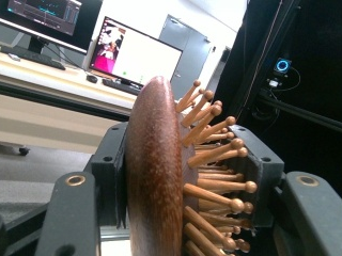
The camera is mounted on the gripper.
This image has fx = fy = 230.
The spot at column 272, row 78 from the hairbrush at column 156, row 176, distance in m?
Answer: Approximately 1.5 meters.
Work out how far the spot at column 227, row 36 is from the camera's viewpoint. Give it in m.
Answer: Roughly 5.4 meters from the viewpoint.
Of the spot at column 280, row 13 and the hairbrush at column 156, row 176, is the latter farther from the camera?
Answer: No.
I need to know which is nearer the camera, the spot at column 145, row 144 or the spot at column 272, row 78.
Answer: The spot at column 145, row 144 is nearer.
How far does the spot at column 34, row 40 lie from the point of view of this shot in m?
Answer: It's about 1.4 meters away.
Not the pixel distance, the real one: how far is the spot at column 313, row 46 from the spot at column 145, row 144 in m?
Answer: Roughly 1.5 meters in a straight line.
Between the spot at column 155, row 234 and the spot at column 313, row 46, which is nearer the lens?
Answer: Going with the spot at column 155, row 234.
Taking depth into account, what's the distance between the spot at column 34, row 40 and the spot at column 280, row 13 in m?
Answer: About 1.5 meters apart.
